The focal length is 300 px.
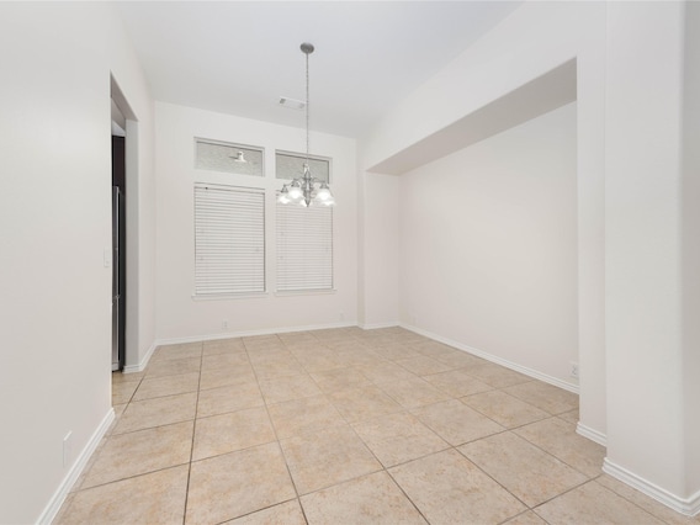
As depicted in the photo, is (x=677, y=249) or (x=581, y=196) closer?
(x=677, y=249)

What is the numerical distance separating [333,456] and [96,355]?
1.76 meters

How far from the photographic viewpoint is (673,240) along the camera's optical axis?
1.54 meters

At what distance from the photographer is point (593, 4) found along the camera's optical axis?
211 cm

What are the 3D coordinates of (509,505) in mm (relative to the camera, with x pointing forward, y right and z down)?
(1553, 821, 1250)

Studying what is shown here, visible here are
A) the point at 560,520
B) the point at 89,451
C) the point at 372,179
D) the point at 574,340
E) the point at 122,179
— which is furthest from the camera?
the point at 372,179

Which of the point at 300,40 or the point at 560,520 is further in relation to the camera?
the point at 300,40

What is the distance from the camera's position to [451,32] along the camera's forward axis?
116 inches

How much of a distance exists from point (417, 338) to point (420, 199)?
7.40 feet

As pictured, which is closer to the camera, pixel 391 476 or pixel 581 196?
pixel 391 476

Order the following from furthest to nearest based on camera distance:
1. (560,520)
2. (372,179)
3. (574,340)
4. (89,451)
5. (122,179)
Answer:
(372,179), (122,179), (574,340), (89,451), (560,520)

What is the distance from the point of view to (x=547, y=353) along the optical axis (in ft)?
10.1

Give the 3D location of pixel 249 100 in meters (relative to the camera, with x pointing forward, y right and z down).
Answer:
(4.19, -1.40, -2.26)

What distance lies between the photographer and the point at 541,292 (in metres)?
3.14

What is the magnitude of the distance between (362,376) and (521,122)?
128 inches

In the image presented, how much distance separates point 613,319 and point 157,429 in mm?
3138

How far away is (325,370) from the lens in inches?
135

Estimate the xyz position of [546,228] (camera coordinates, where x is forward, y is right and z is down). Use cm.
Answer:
(309, 201, -35)

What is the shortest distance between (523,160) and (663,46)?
1.74 m

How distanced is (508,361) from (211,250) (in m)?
4.33

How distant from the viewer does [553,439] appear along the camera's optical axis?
2117 millimetres

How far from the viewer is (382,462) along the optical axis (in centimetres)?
187

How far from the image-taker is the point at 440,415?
243 centimetres
